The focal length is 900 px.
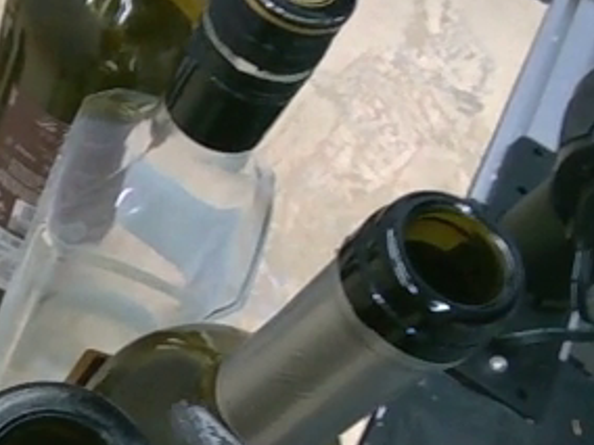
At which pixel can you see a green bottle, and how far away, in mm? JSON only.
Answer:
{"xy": [76, 38], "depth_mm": 283}

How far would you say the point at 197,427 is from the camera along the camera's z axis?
126 mm

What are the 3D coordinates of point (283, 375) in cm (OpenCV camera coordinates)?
(-0.3, 3.0, 18.0)

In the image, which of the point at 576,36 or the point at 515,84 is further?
the point at 576,36

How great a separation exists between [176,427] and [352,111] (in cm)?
49.2

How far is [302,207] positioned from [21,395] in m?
0.440

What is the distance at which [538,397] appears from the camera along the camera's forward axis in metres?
0.535

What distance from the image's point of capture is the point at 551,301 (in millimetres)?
555

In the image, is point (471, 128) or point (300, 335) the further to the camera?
point (471, 128)

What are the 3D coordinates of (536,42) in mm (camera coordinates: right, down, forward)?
(170, -132, 735)

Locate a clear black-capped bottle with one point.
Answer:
(134, 235)

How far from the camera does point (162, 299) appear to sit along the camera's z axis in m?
0.253

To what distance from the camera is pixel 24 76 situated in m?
0.297

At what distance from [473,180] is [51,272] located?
16.27 inches

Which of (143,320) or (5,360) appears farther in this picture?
(5,360)

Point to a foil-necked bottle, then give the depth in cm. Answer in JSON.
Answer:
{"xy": [325, 349], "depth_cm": 16.8}

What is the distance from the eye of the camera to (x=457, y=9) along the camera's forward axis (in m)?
0.717

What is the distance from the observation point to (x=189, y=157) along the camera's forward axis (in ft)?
0.758

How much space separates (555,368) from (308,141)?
19.4cm

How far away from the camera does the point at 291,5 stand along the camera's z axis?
0.196 m
